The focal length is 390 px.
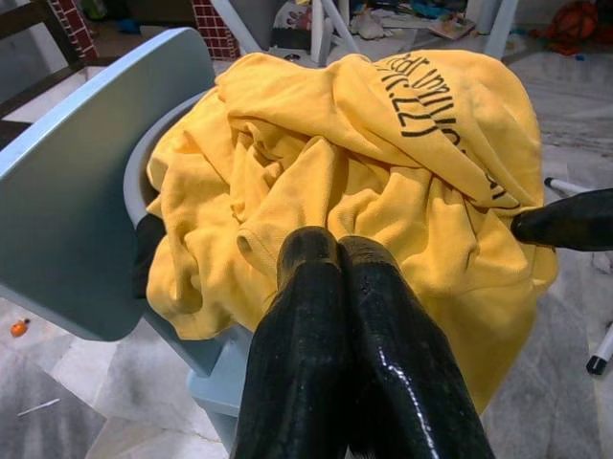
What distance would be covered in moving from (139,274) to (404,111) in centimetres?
21.5

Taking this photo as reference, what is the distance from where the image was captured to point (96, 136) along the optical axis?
354 mm

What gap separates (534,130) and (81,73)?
1.050 meters

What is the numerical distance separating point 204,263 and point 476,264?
170mm

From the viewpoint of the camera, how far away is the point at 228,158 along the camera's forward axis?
0.291 metres

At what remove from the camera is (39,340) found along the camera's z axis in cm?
92.2

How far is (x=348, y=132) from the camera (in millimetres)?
260

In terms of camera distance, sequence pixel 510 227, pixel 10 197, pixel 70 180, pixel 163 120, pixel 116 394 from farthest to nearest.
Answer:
pixel 116 394
pixel 163 120
pixel 70 180
pixel 10 197
pixel 510 227

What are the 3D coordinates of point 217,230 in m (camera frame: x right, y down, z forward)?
(-0.062, -0.001, 0.263)

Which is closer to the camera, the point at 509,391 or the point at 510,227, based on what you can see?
the point at 510,227

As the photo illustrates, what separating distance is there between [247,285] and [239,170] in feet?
0.283

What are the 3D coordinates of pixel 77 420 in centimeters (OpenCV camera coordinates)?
(-48.5, 39.1, 80.2)

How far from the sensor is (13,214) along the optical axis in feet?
0.936

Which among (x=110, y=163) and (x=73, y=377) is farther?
(x=73, y=377)

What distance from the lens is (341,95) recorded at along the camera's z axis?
27.3cm

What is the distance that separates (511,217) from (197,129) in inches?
9.39

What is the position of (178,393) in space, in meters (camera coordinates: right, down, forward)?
(-0.282, 0.346, 0.828)

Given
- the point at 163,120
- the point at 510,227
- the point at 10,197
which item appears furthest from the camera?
the point at 163,120

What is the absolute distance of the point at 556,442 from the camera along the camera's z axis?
737 millimetres

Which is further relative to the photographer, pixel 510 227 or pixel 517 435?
pixel 517 435

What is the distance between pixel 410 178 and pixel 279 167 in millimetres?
92

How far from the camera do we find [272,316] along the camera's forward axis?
0.066 meters

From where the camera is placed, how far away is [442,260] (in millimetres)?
235
